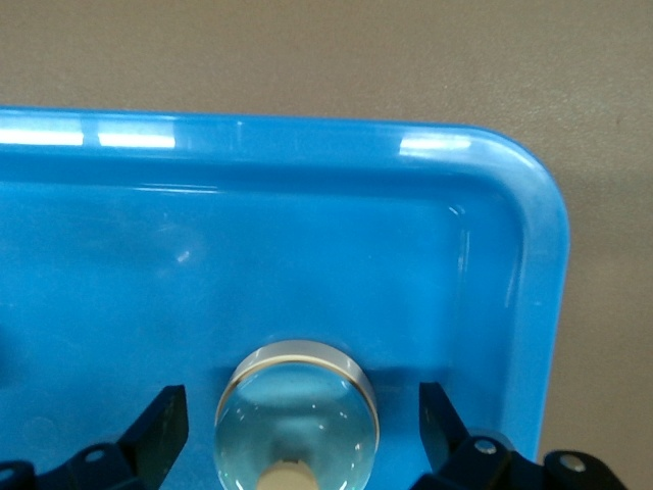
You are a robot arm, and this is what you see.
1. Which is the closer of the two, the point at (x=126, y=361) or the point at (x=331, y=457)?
The point at (x=331, y=457).
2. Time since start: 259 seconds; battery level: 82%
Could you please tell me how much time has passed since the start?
259 seconds
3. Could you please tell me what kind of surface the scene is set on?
A blue tray on a brown surface
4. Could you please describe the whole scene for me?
A glossy blue tray with a rounded corner rests on a plain brown surface, with bright light reflecting off its rim. A round, shiny, domed object with a pale metallic rim and a beige knob-like part sits in the tray. Two black gripper fingers reach in from the bottom edge, one on each side of it.
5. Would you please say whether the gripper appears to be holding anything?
The gripper's jaws are open and don't appear to be holding anything.
